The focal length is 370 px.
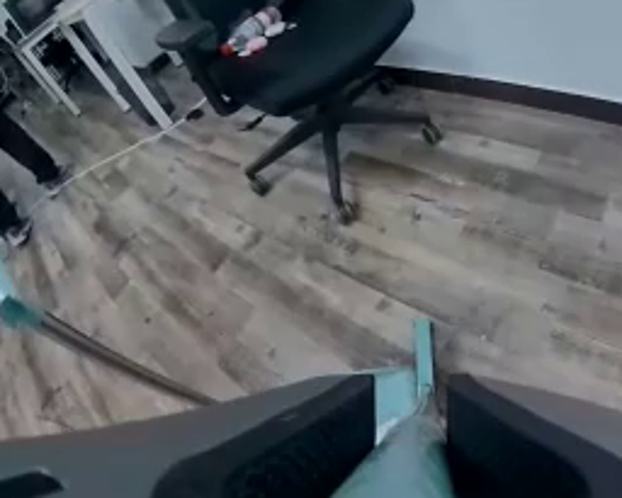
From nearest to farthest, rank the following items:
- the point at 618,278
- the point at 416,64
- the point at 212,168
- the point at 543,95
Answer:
the point at 618,278, the point at 543,95, the point at 416,64, the point at 212,168

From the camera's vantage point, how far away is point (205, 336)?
1.096 metres

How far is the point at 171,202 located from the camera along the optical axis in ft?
5.071

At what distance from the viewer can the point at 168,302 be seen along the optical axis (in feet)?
4.063

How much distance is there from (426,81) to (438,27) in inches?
9.51

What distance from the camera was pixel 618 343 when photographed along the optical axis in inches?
23.19

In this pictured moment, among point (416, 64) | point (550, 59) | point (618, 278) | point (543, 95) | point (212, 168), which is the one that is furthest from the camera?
point (212, 168)

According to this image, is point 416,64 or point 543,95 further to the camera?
point 416,64

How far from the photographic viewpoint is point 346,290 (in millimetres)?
968

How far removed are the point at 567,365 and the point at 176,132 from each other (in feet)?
6.480

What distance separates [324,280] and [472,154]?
584 millimetres

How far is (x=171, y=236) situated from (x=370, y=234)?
79.8 cm

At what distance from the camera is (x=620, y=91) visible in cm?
74.0

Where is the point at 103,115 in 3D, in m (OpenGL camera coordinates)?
(-1.615, 0.946, -2.649)

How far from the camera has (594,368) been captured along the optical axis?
59.6 cm

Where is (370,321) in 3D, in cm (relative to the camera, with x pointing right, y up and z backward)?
(14.0, -18.0, -89.2)

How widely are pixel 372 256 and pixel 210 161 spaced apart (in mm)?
944

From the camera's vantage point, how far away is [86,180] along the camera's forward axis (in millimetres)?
2087

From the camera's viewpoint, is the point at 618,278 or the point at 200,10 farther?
the point at 200,10

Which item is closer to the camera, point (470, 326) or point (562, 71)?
point (470, 326)

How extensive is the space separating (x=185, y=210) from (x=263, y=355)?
2.449 feet

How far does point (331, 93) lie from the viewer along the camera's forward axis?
817 millimetres

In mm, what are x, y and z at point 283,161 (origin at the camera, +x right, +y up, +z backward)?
(-111, 324, -1378)
